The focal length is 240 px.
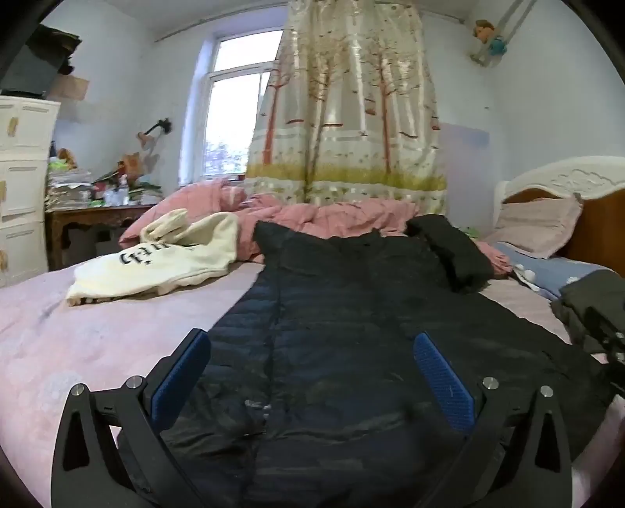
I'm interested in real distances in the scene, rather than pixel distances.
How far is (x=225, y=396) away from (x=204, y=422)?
37mm

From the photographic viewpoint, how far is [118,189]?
3.774 feet

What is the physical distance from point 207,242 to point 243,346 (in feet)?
1.626

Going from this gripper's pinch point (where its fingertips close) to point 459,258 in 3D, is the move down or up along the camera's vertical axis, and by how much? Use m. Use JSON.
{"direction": "up", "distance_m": 0.040}

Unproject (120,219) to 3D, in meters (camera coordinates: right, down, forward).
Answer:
(-1.180, -0.261, 1.127)

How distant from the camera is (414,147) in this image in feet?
3.882

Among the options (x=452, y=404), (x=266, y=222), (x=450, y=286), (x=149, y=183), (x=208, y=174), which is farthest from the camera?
(x=208, y=174)

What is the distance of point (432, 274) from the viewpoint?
0.529 meters

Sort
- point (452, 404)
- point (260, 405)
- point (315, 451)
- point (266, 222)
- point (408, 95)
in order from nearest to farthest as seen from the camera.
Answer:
point (452, 404) → point (315, 451) → point (260, 405) → point (266, 222) → point (408, 95)

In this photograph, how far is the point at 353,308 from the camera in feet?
1.188

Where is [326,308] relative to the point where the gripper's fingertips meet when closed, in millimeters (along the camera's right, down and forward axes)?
(23, 37, 227)

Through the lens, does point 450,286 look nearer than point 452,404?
No

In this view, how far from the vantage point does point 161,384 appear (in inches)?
2.45

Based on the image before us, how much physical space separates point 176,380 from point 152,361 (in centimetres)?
21.9

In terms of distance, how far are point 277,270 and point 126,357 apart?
32.4 centimetres

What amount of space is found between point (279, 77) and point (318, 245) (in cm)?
127.2

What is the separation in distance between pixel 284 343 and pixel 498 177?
1.737 m

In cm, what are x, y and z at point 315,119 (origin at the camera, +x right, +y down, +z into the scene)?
(2.7, -86.5, 128.4)

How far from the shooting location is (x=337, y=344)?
26.4 centimetres

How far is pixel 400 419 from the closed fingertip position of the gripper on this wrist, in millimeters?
107

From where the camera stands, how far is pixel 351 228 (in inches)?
32.27

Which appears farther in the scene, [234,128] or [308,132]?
[234,128]

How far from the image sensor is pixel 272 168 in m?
1.257

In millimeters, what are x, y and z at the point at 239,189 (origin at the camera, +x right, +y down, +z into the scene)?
(-247, -247, 779)

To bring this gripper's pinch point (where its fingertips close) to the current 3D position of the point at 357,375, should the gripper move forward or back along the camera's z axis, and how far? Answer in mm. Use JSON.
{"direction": "forward", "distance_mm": 70}

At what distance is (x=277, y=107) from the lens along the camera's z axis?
1193 mm
